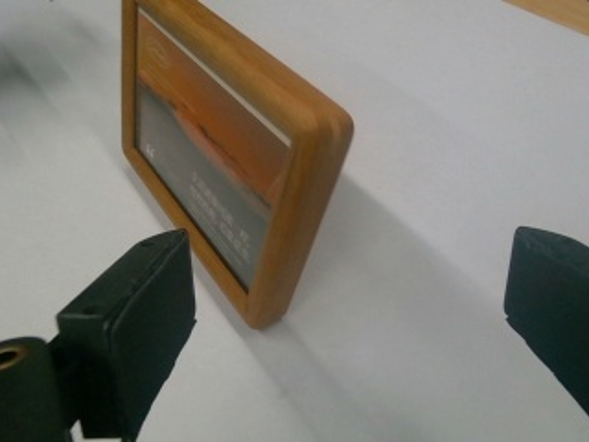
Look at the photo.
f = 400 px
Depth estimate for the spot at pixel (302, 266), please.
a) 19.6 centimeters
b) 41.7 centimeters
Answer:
a)
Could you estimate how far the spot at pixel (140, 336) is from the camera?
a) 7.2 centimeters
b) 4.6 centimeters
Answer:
a)
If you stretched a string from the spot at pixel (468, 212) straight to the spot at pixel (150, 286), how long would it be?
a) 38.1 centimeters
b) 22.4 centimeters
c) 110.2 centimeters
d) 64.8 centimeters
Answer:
b)
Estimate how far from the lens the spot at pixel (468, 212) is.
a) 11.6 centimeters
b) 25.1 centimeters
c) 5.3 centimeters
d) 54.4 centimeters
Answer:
b)
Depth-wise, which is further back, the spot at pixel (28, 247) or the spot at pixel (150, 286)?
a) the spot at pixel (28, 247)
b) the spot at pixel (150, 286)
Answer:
a)
